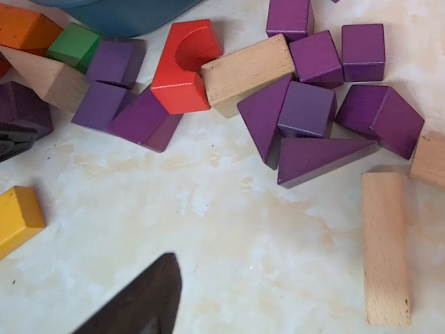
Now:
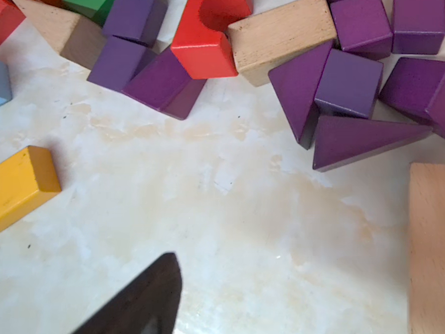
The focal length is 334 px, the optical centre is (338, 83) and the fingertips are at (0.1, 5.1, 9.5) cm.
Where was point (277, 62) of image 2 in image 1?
[245, 95]
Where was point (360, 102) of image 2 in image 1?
[317, 125]
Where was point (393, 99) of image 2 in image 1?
[345, 120]
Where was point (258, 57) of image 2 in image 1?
[228, 92]
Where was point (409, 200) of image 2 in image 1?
[362, 206]
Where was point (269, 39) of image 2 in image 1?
[237, 75]
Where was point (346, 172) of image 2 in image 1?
[309, 187]
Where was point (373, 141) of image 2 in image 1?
[329, 156]
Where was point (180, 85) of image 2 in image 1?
[159, 121]
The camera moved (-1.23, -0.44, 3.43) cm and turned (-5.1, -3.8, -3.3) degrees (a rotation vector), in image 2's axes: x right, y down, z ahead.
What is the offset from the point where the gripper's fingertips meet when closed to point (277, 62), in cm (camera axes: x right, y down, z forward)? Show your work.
Same point in image 1: (245, 95)
Lens distortion: small
With the camera's turn undone = (245, 95) rotated by (5.1, 3.8, 3.3) degrees = (269, 61)
Disparity in x = 269 - 277 = -8 px, too small to triangulate
Depth by eye ≈ 19.1 cm
Right of the camera = (x - centre x) × depth / focal length = (277 - 338) × 19.1 / 334 = -3.5 cm
Down from the camera = (y - centre y) × depth / focal length = (62 - 83) × 19.1 / 334 = -1.2 cm
Offset = (right, down, depth) - fingertips = (-3.5, -1.2, 19.1) - (0.1, 5.1, 9.5) = (-3.6, -6.3, 9.6) cm
Would the fingertips close on that exact spot? no
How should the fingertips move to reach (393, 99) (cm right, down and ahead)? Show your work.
Same point in image 1: (345, 120)
Lens distortion: small
With the camera's turn undone = (345, 120) rotated by (5.1, 3.8, 3.3) degrees = (366, 91)
Disparity in x = 366 - 393 = -27 px
Pixels from centre = 366 - 338 = 28 px
Depth = (focal length × move right - pixels from centre × move ahead) / disparity = (334 × (-1.23) - 28 × 3.43) / (-27) = (-410.82 - 96.04) / (-27) = -506.86 / (-27) = 18.8 cm
Right of the camera = (x - centre x) × depth / focal length = (393 - 338) × 18.8 / 334 = 3.1 cm
Down from the camera = (y - centre y) × depth / focal length = (99 - 83) × 18.8 / 334 = 0.9 cm
Offset = (right, down, depth) - fingertips = (3.1, 0.9, 18.8) - (0.1, 5.1, 9.5) = (3.0, -4.2, 9.3) cm
Would the fingertips close on that exact spot? no
